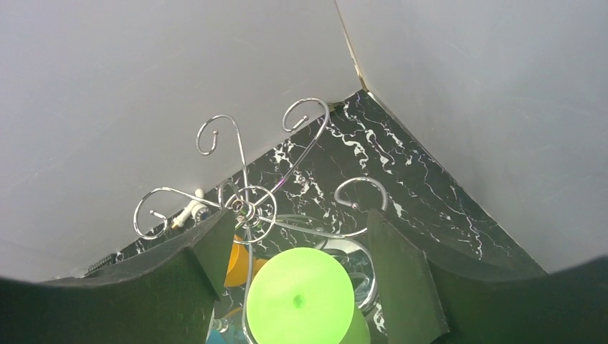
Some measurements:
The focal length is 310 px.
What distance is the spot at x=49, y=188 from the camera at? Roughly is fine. about 58 cm
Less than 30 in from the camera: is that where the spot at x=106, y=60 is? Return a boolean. true
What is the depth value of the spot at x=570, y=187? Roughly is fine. about 28 cm
